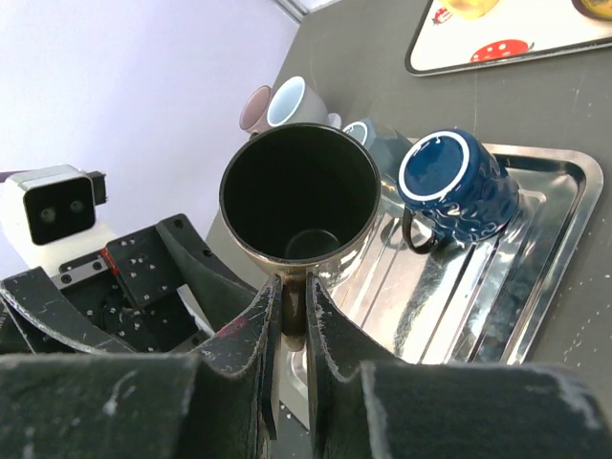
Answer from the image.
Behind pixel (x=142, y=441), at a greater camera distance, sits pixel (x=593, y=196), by twenty-eight centimetres.
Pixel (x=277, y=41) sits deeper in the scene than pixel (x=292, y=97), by twenty-nine centimetres.
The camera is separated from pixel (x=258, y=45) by eighty-six centimetres.
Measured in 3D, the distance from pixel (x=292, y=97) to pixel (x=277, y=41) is thirty-eight centimetres.
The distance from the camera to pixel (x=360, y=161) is fifteen centimetres.
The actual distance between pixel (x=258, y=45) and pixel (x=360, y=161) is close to eighty-two centimetres.
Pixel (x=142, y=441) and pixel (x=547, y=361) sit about thirty-five centimetres from each other.
